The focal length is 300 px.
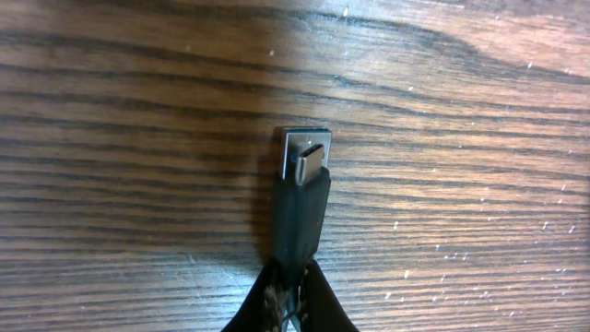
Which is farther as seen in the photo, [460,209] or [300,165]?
[460,209]

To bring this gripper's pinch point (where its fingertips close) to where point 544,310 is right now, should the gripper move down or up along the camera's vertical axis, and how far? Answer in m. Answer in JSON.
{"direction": "down", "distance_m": 0.028}

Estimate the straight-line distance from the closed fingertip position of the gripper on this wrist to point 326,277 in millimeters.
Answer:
13

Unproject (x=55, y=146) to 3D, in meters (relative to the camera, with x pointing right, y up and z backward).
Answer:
(-0.058, 0.005, -0.071)

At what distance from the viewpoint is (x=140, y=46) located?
66 mm

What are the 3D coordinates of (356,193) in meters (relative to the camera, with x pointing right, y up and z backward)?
(0.018, -0.008, -0.090)

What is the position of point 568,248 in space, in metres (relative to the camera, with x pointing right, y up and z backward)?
(0.105, -0.032, -0.115)

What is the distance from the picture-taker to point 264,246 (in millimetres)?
92

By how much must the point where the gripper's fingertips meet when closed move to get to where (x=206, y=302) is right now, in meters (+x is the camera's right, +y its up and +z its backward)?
(-0.028, -0.010, -0.002)

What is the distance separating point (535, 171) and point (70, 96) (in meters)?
0.135

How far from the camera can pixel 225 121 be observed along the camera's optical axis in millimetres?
75

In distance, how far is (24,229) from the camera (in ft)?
0.256

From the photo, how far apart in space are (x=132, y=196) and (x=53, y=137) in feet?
0.073

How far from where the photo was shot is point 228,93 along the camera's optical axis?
0.073 m

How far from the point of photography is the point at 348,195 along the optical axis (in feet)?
0.294

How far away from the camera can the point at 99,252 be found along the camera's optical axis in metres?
0.084

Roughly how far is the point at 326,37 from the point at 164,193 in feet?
0.190

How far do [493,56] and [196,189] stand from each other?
8.8 cm

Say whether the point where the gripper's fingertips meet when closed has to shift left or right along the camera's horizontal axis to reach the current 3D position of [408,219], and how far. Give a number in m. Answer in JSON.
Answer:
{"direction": "right", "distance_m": 0.038}

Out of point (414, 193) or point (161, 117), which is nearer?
point (161, 117)

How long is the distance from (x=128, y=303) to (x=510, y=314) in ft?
0.486

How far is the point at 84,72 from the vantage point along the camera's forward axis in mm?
66

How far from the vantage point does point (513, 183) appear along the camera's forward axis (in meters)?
0.098

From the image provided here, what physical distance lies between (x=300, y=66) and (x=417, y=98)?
33 mm

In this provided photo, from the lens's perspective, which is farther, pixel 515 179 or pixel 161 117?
pixel 515 179
